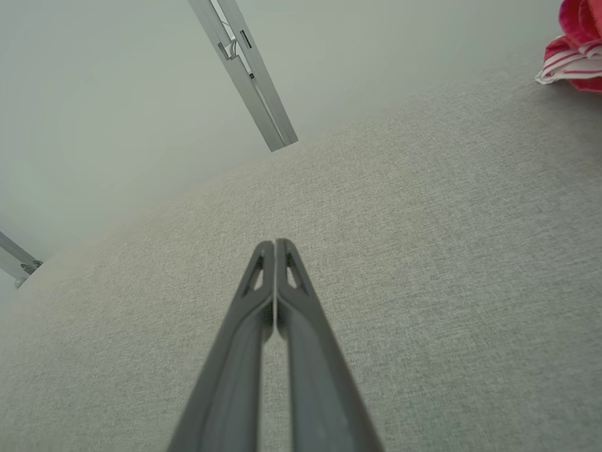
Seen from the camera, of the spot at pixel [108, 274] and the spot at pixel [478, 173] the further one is the spot at pixel [108, 274].
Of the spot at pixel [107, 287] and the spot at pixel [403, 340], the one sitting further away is the spot at pixel [107, 287].
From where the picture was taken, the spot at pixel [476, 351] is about 168 mm away.
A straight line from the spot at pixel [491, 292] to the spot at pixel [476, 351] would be 35 mm long.
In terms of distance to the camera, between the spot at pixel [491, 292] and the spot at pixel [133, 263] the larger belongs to the spot at pixel [133, 263].
